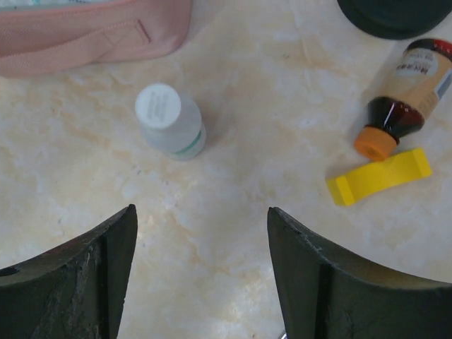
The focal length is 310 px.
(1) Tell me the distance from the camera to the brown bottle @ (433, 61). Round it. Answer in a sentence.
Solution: That's 23 centimeters.
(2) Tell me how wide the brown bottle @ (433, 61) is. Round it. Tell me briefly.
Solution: Somewhere near 4 centimeters.
